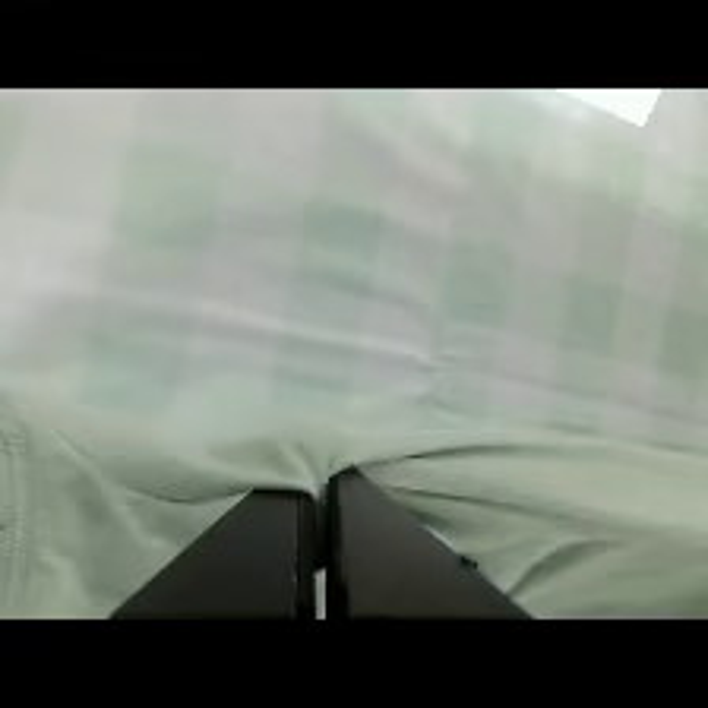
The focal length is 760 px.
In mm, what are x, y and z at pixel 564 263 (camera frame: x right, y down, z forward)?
(120, -52, 388)

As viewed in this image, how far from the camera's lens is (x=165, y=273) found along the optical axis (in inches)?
11.75

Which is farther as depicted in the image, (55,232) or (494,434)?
(494,434)

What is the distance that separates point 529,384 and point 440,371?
0.05 meters

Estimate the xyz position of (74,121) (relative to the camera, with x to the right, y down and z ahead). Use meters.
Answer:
(-0.095, -0.091, 0.281)

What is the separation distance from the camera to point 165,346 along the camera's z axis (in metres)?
0.30

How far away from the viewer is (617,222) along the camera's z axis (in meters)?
0.40

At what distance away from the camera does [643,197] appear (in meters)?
0.41

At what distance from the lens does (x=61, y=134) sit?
0.28 metres

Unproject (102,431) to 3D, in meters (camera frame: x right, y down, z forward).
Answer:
(-0.086, 0.025, 0.289)

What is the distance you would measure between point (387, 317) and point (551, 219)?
10.8 centimetres

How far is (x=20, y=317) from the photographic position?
27.5 centimetres

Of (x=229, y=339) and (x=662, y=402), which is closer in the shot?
(x=229, y=339)

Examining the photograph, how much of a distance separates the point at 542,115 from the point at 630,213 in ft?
0.25

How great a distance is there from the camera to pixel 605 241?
40.0 cm

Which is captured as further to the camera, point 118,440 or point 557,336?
point 557,336

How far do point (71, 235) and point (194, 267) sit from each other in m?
0.05

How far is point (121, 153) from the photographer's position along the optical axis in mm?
289

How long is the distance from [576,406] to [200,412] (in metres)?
0.20

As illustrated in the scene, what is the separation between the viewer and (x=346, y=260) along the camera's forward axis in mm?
334

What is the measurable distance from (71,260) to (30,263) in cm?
1.4
